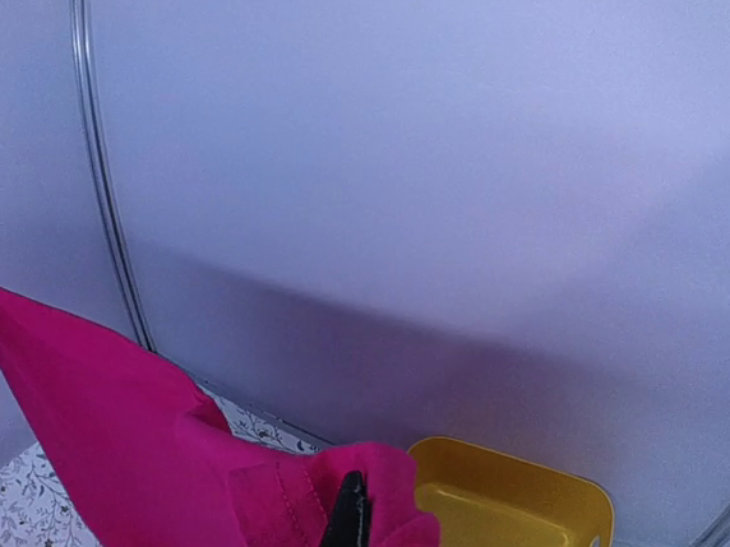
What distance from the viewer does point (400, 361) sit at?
1.903 ft

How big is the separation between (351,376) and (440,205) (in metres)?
0.310

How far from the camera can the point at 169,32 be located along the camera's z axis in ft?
1.737

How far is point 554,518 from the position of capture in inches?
21.69

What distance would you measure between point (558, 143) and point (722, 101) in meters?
0.167

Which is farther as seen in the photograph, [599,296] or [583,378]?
[583,378]

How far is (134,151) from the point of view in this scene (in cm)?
67.8

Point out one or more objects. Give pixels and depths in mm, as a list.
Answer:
- yellow tray [516, 510]: 581 mm

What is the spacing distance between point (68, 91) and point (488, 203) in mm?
770

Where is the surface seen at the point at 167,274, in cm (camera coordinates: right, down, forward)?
(-37.8, 0.4, 77.8)

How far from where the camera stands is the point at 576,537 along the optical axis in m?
0.518

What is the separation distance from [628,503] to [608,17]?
2.025ft

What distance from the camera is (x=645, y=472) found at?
0.460 metres

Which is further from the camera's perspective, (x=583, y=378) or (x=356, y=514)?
(x=583, y=378)

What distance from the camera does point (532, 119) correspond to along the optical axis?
369 millimetres

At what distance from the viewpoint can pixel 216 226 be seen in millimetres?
646

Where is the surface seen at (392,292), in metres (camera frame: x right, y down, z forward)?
(0.034, 0.024, 0.536)

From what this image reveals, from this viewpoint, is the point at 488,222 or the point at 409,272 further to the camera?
the point at 409,272
